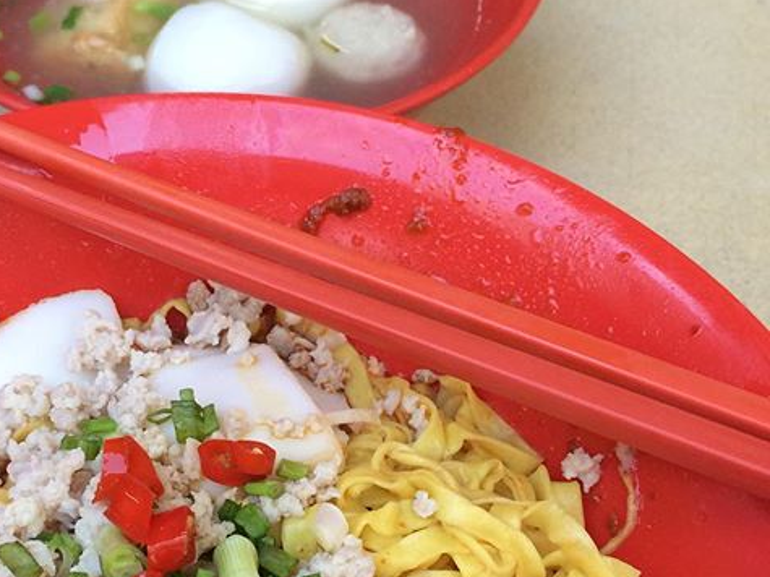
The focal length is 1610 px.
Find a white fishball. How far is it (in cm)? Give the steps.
Location: (226, 54)
Edges: (149, 49), (310, 60)
Size in the image = √((310 - 149)² + (60 - 49)²) = 161 px
Actual size ≈ 3.6 cm
Distance = focal length · actual size / size in the image = 1610 · 3.6 / 161 = 36.0 cm
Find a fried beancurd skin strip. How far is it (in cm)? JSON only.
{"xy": [119, 10], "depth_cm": 39.8}
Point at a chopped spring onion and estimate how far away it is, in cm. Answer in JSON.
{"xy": [239, 571], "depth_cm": 27.1}
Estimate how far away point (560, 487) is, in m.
0.30
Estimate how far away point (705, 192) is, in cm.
36.3
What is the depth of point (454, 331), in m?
0.28
